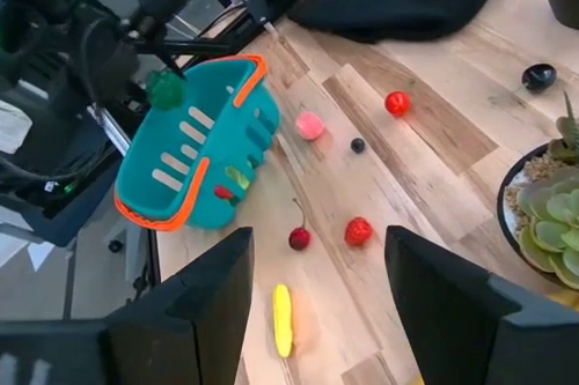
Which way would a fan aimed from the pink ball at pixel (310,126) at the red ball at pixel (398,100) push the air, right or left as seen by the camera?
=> right
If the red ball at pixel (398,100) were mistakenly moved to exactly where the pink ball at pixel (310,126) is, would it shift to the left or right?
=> left
